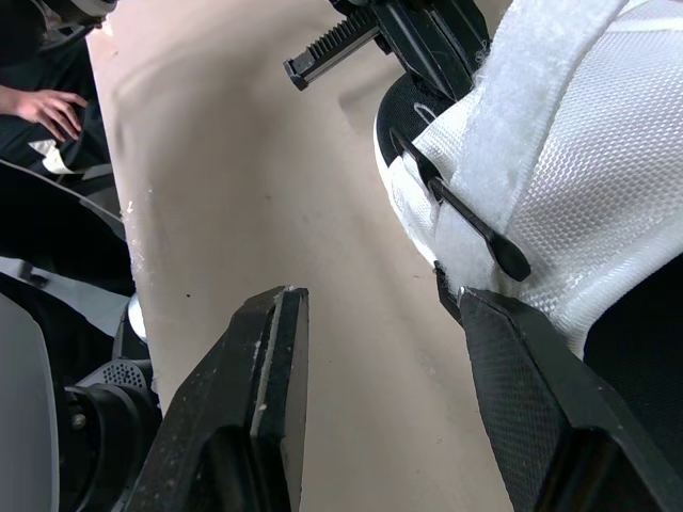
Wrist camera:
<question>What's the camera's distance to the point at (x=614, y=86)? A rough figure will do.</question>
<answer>4 inches</answer>
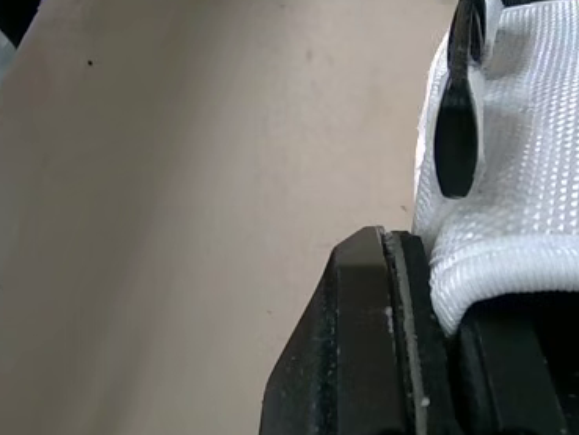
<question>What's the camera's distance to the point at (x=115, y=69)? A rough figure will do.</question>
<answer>7 inches</answer>
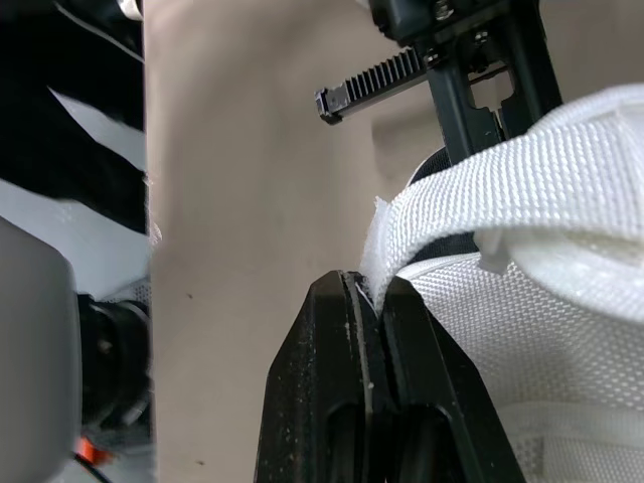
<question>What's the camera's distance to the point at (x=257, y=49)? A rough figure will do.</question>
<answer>7 inches</answer>
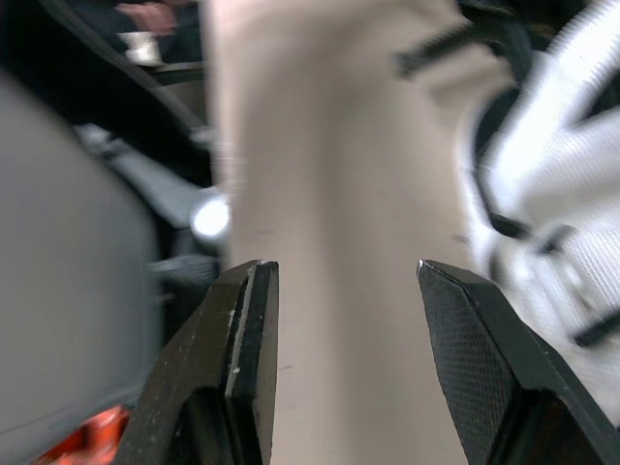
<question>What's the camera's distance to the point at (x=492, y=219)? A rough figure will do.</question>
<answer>6 inches</answer>
